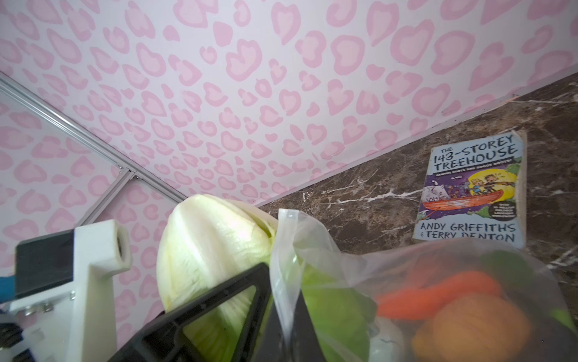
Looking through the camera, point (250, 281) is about six inches away.
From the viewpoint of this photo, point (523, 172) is twelve inches away.
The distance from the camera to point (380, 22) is fifteen inches.
